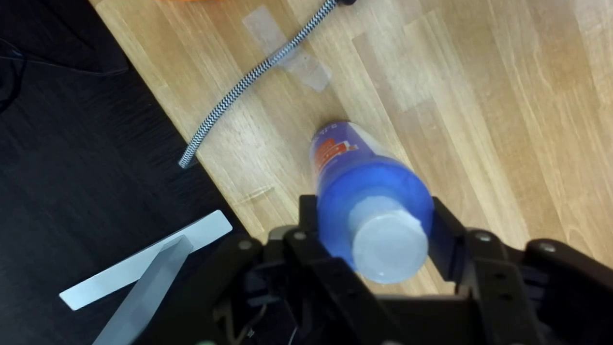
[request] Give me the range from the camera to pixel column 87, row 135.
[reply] 40.0 inches
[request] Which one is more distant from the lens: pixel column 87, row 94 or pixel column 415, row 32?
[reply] Pixel column 87, row 94
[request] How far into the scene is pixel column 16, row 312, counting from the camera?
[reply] 48.9 inches
